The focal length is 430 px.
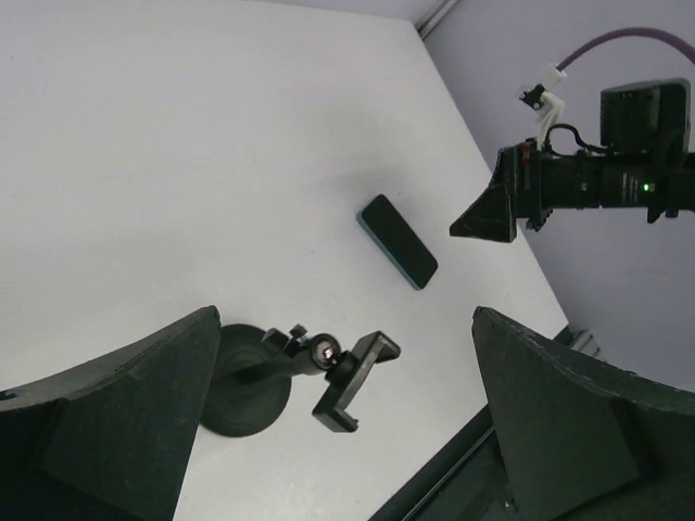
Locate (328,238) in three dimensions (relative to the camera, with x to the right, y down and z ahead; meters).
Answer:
(-0.029, -0.038, 0.562)

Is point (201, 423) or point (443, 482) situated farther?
point (443, 482)

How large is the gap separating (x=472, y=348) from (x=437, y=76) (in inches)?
21.60

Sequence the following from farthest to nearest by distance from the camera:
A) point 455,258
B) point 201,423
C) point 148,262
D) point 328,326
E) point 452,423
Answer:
point 455,258, point 452,423, point 328,326, point 148,262, point 201,423

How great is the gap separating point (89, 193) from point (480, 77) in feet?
2.462

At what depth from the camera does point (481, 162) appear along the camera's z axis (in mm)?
837

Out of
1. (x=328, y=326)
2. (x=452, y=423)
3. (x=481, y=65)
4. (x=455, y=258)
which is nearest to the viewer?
(x=328, y=326)

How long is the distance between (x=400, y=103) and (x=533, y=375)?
0.727 meters

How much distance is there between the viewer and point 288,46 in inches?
25.32

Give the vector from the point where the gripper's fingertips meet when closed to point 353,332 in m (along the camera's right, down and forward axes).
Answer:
(0.005, 0.065, 0.385)

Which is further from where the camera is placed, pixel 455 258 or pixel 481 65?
pixel 481 65

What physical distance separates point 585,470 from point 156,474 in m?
0.094

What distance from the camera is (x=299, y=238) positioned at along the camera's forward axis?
1.759 ft

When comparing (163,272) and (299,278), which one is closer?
(163,272)

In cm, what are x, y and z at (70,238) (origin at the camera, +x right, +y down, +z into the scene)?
(-26.1, -2.7, 39.3)

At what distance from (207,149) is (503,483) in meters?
0.586

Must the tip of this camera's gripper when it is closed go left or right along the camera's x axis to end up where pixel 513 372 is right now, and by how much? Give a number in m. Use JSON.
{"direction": "right", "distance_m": 0.045}

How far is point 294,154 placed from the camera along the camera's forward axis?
578mm

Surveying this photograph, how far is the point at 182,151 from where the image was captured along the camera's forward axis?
48.7cm

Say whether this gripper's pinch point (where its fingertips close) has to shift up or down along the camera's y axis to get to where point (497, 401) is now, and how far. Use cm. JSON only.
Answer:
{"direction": "down", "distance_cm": 2.2}

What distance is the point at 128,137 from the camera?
0.456m

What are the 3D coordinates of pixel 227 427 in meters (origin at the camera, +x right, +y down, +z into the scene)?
(-0.117, 0.151, 0.402)

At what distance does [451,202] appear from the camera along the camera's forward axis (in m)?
0.738

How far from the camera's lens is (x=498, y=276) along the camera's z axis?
29.25 inches

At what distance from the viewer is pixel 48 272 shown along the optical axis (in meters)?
0.374

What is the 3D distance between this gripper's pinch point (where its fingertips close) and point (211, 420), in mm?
305

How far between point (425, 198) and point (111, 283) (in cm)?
47.9
